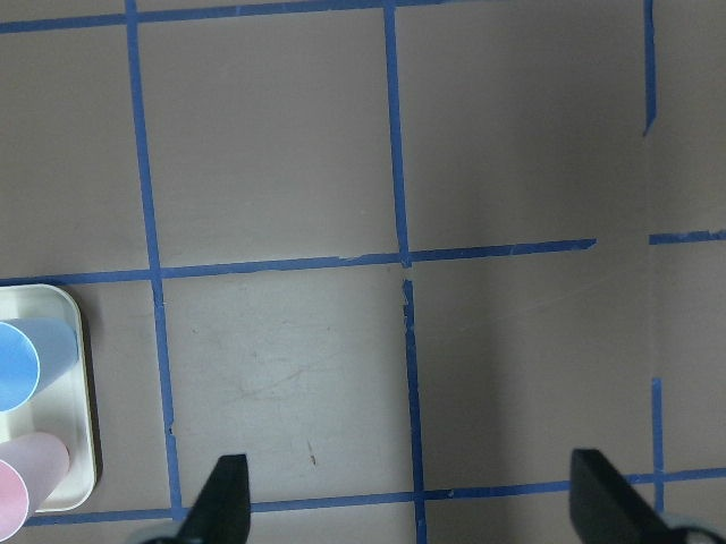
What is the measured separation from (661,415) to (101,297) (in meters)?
0.56

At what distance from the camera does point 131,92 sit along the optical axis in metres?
0.49

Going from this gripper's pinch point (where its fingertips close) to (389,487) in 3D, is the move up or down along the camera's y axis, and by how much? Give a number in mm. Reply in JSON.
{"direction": "down", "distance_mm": 156}

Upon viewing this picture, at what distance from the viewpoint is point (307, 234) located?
504mm

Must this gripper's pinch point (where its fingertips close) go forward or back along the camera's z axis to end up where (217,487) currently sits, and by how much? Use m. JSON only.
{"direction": "back", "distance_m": 0.035}

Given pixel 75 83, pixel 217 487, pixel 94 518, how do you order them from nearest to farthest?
pixel 217 487 → pixel 75 83 → pixel 94 518

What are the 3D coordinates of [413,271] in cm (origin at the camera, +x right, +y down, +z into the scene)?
(4.6, -0.3, 50.8)

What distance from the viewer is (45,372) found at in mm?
437

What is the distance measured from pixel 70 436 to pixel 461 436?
38.2cm

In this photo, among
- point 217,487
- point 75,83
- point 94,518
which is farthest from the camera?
point 94,518

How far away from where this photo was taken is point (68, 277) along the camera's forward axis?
1.654ft

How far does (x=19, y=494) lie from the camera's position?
457 millimetres

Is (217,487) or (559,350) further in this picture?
(559,350)

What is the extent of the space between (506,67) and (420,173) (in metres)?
0.13

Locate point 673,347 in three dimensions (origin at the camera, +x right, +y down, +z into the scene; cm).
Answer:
(30.2, 7.2, 51.7)

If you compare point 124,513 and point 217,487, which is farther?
point 124,513

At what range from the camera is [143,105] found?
49.3 cm

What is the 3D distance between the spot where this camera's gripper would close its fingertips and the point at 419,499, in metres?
0.40

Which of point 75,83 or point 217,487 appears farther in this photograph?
point 75,83

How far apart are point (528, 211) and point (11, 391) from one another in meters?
0.49

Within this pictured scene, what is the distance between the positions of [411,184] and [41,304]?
1.217 ft

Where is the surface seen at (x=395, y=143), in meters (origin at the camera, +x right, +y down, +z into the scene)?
(0.028, -0.124, 0.498)

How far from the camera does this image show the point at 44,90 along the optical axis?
49.0 centimetres

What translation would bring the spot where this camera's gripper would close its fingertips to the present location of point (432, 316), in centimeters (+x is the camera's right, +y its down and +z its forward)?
(5.2, -1.6, 35.1)

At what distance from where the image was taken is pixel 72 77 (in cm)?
49.0

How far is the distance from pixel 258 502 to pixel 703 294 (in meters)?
0.48

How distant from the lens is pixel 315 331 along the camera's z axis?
1.676ft
